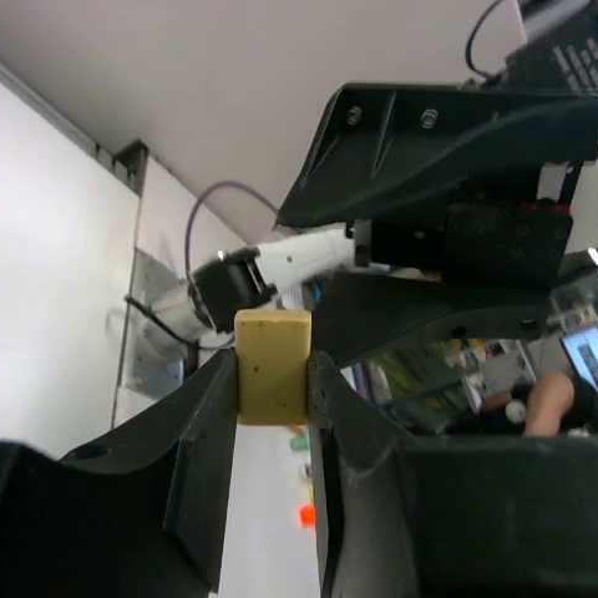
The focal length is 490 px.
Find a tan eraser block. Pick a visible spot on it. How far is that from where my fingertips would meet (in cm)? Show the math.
Where the fingertips would meet: pixel (269, 360), depth ≈ 14.9 cm
Tan eraser block: pixel (274, 336), depth ≈ 13.7 cm
Ahead = object depth - fingertip depth = 13.7 - 14.9 = -1.2 cm
Right of the fingertips ≈ 0.2 cm
Down from the fingertips ≈ -0.8 cm
Straight-line distance = √(ahead² + right² + down²) = √((-1.2)² + 0.2² + (-0.8)²) = 1.5 cm
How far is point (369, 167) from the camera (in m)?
0.164
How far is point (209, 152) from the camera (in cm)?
78.7
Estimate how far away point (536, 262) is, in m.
0.212
